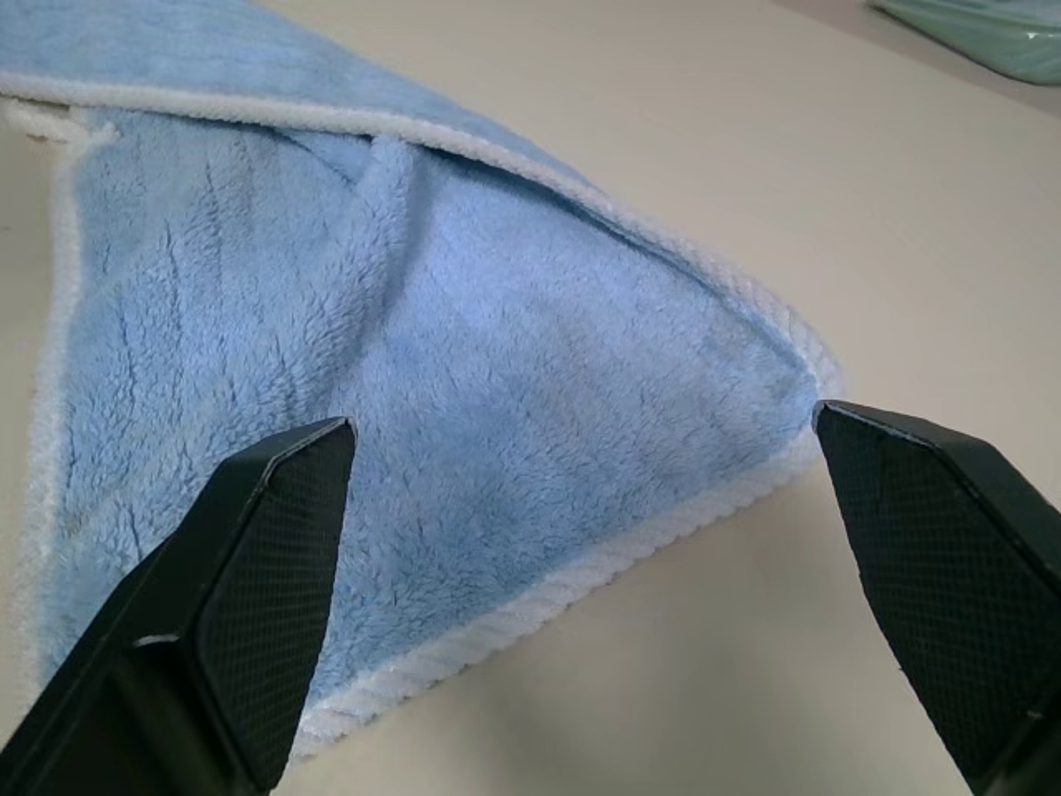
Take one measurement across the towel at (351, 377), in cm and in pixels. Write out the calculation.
Real size ≈ 22.1 cm
Opposite edges: (40, 377), (838, 377)
Size in pixels = 838 − 40 = 798 px
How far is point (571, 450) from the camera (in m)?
0.171
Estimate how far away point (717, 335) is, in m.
0.202
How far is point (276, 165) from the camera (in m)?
0.233
